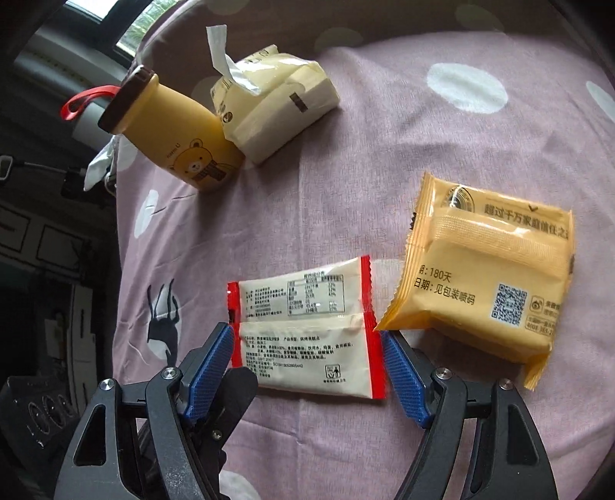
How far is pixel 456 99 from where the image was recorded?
0.11m

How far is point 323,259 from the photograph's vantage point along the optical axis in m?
0.13

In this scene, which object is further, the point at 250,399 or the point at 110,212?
the point at 110,212

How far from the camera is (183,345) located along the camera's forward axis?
0.576 ft

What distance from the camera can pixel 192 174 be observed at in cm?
18.3

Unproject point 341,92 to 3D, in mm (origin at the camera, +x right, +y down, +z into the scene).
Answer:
(30, -143, 160)

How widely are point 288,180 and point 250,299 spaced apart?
8.7 cm

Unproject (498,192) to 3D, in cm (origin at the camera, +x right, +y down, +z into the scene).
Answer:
(10.3, -3.8, 9.2)

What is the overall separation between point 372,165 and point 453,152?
0.170 ft

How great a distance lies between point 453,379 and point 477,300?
0.03 meters

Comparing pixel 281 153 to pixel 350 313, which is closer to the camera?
pixel 350 313

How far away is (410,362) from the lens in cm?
7.7

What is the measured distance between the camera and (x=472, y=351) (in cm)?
8.6

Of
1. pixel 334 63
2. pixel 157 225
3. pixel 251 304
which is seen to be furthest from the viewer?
pixel 157 225

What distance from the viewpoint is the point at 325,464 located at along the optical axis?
0.10 metres

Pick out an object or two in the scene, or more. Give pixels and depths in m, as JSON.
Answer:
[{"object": "orange snack packet", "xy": [481, 277], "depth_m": 0.069}, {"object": "mauve deer-print cloth", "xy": [384, 154], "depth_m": 0.130}]

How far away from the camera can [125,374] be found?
216 millimetres

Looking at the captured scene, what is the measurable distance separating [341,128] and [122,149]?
1.330 ft
